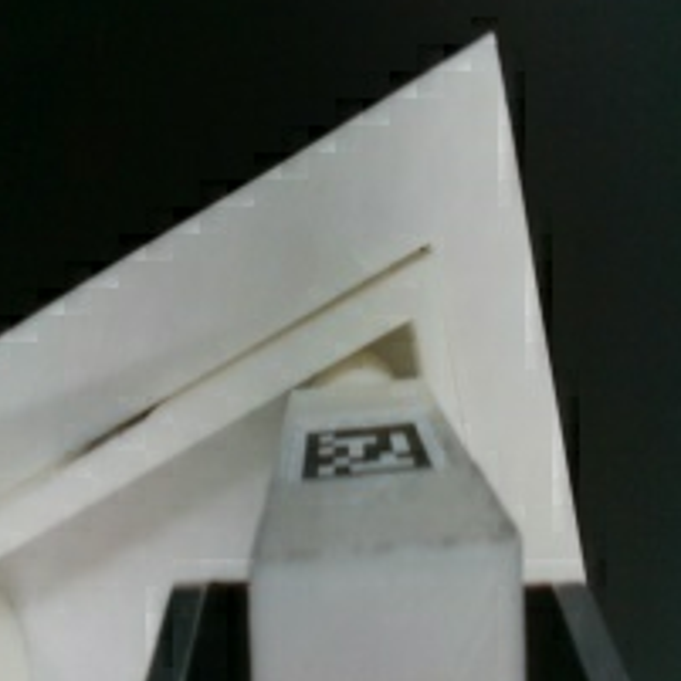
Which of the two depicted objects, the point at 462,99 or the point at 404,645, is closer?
the point at 404,645

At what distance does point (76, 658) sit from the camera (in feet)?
0.535

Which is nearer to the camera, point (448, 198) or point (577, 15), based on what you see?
point (448, 198)

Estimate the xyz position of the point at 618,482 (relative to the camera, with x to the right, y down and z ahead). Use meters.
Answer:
(0.077, 0.022, 0.150)

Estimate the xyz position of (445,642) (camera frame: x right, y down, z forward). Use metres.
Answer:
(0.012, 0.019, 0.061)

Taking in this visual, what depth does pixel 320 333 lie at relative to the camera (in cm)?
12.3

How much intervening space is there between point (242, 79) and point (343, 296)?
1.98 inches

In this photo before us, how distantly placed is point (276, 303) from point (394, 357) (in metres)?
0.029

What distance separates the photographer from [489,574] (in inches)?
2.37

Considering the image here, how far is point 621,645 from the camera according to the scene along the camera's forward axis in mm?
154

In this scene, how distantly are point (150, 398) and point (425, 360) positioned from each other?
65 mm

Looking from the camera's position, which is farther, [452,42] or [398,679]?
[452,42]

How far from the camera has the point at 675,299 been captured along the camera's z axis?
5.68 inches

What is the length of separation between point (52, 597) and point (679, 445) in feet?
0.598

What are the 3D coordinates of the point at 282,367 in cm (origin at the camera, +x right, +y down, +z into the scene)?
(-1.3, 0.4, 12.4)

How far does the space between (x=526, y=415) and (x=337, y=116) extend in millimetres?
66

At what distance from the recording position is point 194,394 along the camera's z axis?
12.6 centimetres

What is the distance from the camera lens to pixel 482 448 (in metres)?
0.123

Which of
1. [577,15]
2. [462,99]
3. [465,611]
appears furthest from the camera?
[577,15]

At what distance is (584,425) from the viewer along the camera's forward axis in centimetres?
14.9

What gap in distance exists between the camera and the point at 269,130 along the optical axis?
0.483 ft

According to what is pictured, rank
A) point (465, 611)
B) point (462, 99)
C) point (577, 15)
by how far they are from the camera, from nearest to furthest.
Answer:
point (465, 611)
point (462, 99)
point (577, 15)

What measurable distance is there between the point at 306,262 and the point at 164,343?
0.115ft
